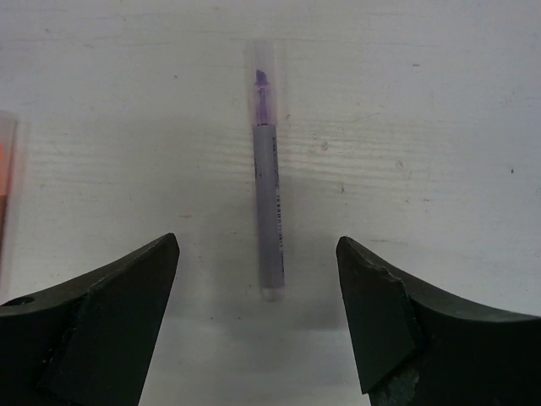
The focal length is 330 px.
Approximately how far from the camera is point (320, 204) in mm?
162

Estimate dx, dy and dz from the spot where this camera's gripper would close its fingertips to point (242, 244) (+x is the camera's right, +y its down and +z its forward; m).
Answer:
(-0.008, 0.002, 0.015)

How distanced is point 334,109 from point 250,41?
0.052 meters

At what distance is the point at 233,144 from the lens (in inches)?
6.35

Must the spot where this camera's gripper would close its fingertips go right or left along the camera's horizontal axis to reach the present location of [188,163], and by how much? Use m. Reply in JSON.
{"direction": "left", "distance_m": 0.034}

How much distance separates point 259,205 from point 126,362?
3.38 inches

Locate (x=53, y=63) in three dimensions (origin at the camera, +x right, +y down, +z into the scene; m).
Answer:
(-0.107, -0.071, 0.161)

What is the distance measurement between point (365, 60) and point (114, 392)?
16.5 centimetres

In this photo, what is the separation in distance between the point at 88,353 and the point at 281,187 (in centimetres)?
10.7

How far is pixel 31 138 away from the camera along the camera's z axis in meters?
0.163

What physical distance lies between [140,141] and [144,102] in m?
0.019

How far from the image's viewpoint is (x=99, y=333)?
0.082 metres

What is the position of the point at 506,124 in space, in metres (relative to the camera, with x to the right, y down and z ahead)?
(0.114, -0.040, 0.157)

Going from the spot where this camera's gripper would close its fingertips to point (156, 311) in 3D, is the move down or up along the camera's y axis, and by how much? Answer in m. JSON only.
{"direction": "down", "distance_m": 0.022}

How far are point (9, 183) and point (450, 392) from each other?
200mm

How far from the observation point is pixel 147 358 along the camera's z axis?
11.4cm

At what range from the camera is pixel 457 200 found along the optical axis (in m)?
0.160

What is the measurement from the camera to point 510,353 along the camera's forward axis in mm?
48

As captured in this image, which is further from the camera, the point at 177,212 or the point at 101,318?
the point at 177,212

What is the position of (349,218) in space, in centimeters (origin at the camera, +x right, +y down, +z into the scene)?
(3.8, 0.5, 16.2)

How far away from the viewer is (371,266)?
10.6 cm

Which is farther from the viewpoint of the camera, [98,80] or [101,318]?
[98,80]

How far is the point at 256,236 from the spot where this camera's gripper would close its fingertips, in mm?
15

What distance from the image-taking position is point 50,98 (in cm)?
16.2

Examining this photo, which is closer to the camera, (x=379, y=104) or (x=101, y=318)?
(x=101, y=318)
